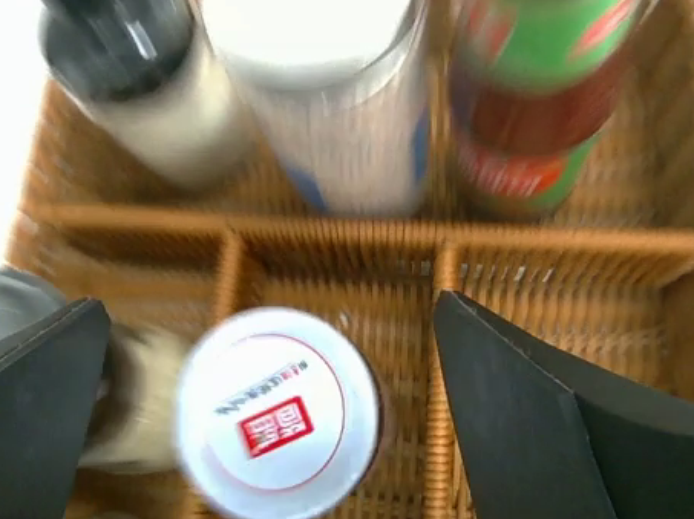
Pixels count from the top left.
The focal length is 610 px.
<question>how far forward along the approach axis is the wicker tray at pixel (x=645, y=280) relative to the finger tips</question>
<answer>~5.5 cm</answer>
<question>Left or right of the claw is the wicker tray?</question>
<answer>right</answer>
